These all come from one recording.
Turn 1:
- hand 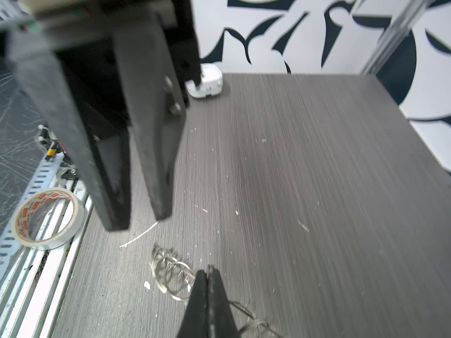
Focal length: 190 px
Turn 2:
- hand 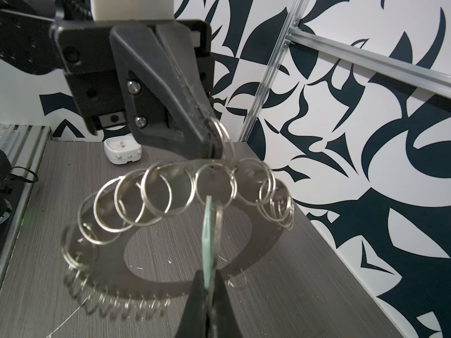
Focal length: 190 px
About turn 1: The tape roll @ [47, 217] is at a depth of 292mm.
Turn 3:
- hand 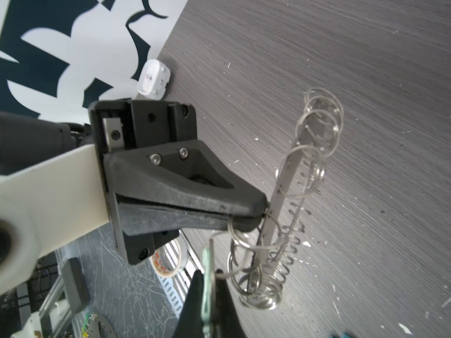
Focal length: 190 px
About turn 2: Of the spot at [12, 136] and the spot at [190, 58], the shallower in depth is the spot at [190, 58].
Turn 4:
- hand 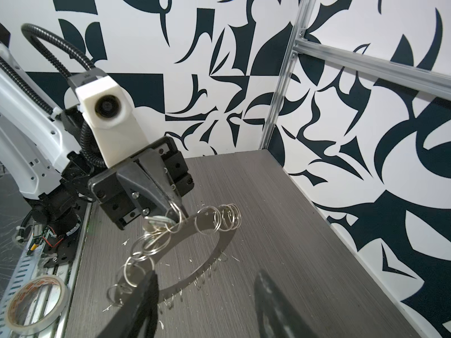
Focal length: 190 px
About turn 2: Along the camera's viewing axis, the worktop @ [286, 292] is 418mm out.
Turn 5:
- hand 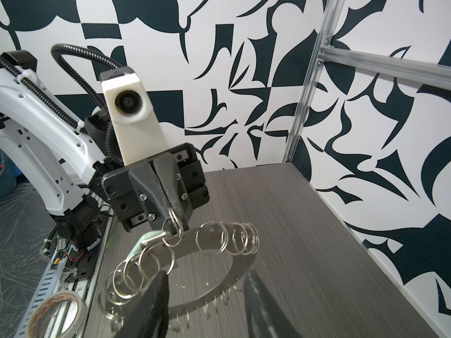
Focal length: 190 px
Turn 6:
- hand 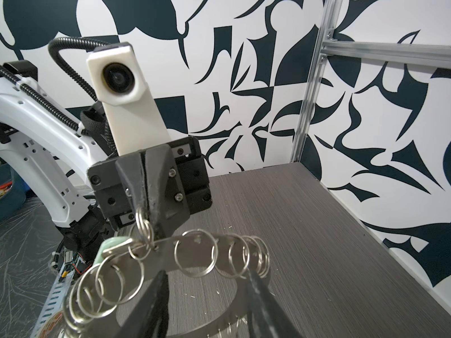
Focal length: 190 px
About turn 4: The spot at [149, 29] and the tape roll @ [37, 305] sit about 697mm from each other.
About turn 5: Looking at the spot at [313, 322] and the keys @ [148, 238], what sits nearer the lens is the keys @ [148, 238].
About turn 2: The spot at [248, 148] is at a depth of 839mm.
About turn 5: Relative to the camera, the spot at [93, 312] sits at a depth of 375mm.
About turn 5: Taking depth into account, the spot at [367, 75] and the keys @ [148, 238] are 682mm apart.
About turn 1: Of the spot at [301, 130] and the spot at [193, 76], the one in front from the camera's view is the spot at [193, 76].
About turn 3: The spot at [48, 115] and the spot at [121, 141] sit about 619mm from each other.
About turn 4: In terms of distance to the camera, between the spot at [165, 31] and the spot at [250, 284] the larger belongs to the spot at [165, 31].
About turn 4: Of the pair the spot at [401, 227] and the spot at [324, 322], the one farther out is the spot at [401, 227].
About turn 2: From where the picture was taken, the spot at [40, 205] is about 361mm away.
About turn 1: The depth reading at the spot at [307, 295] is 288mm.
